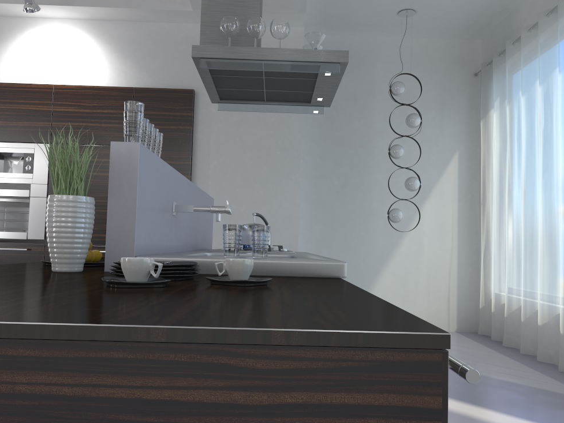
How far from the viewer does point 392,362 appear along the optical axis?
0.66 metres

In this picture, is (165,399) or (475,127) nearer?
(165,399)

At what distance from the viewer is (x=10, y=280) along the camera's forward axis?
127cm

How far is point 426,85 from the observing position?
6159 mm

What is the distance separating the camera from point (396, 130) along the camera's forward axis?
20.1 ft

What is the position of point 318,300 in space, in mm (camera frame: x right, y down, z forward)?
(73, 176, 1004)

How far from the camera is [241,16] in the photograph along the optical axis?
129 inches

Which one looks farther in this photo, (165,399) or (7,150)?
(7,150)

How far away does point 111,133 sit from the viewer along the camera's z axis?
5.13 metres

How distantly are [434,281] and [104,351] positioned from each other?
576 cm

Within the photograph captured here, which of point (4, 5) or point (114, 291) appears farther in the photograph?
point (4, 5)

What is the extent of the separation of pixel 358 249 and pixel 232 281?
15.9 feet

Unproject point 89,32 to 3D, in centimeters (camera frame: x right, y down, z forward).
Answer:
(-197, -183, 525)

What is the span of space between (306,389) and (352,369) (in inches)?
2.5

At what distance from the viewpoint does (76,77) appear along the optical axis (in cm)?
522

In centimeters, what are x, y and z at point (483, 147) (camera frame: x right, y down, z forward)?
(229, -73, 580)

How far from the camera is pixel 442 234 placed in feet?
19.8

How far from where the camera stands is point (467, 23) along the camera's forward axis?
18.9ft

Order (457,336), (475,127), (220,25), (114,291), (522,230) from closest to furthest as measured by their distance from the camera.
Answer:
(114,291) → (220,25) → (522,230) → (457,336) → (475,127)

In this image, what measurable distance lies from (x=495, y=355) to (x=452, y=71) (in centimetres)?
336

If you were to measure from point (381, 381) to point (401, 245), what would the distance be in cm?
552

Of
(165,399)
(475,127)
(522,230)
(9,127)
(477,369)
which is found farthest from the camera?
(475,127)

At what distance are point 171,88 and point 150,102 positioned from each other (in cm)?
26
